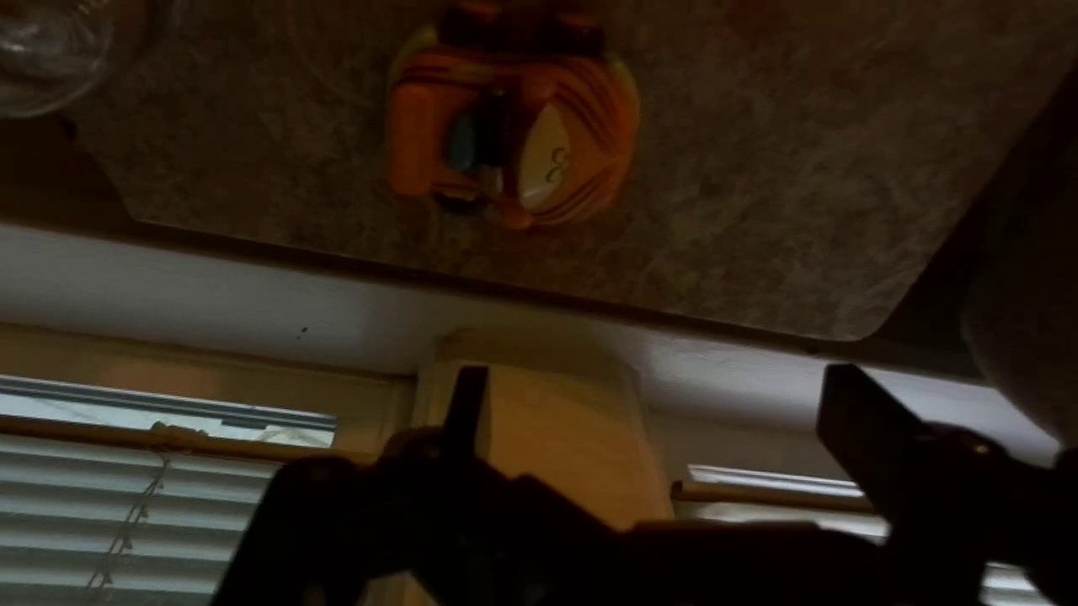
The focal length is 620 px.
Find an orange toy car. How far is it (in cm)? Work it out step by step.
Pixel: (594, 140)
Edges: (388, 103), (637, 131)
Span in the image = √((637 - 388)² + (131 - 103)²) = 251 px
Real span ≈ 11.0 cm
Distance from the camera = focal length · real span / span in the image = 620 · 11.0 / 251 = 27.2 cm
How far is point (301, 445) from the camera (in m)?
0.46
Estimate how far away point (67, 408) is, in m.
0.42
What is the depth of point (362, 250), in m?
0.36
